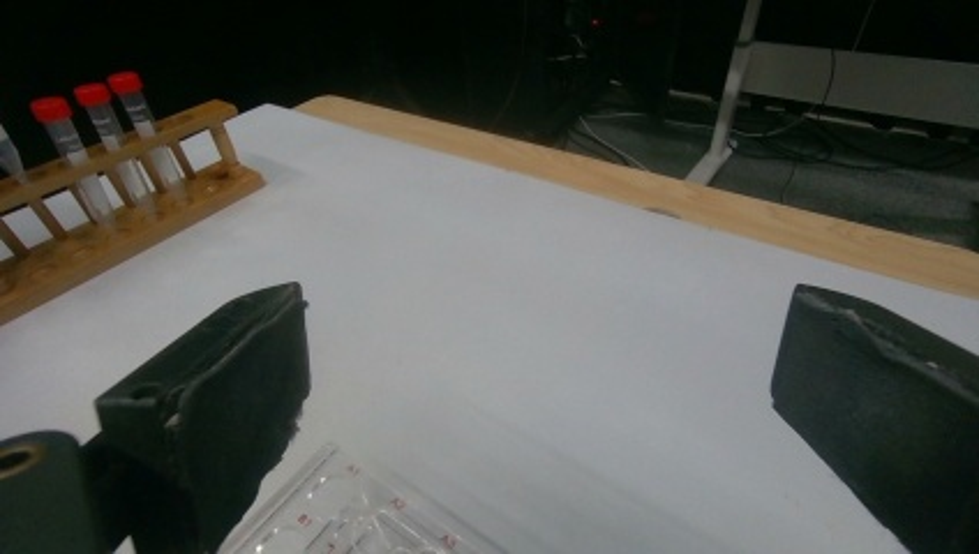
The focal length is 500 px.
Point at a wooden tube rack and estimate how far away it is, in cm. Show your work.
Position in the image: (45, 268)
Edge pixels: (90, 159), (136, 252)
Size in pixels = sqrt((136 - 90)^2 + (252 - 159)^2) = 104 px
Physical size: about 8.3 cm
Distance from the camera = focal length * physical size / size in pixels = 500 * 8.3 / 104 = 39.9 cm
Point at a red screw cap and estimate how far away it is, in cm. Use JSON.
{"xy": [123, 81], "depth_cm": 39.9}
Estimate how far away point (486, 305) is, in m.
0.363
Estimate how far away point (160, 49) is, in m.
1.160
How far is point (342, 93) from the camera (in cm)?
164.6
